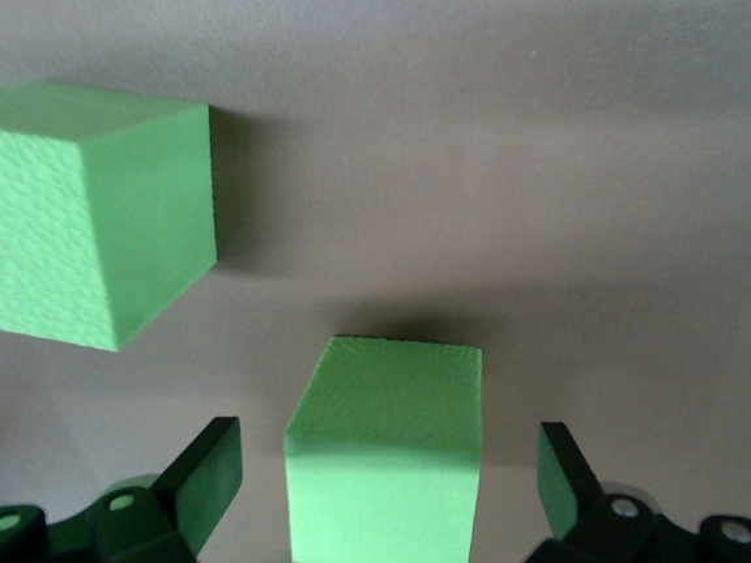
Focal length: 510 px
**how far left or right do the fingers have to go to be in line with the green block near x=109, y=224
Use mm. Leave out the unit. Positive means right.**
-71

